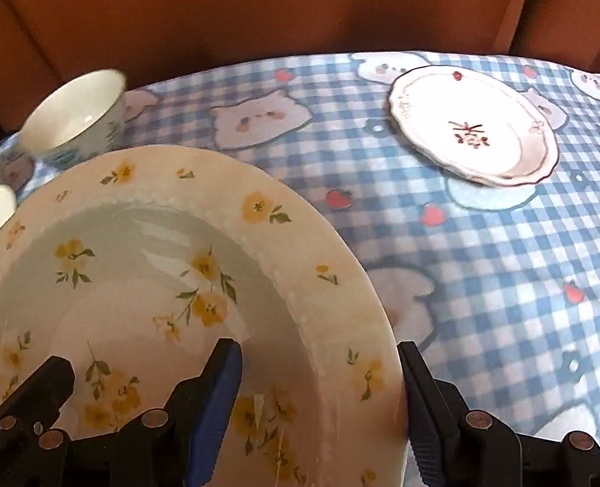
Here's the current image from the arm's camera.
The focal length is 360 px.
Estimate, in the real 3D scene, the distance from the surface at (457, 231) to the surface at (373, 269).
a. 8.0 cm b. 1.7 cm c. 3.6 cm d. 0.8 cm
a
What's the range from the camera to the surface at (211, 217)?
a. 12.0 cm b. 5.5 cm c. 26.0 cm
a
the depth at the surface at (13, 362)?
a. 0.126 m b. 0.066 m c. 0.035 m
a
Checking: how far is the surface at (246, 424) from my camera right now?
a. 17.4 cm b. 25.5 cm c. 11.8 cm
c
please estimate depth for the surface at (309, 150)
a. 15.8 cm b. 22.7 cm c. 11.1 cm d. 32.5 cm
d
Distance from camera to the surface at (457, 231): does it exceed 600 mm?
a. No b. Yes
a
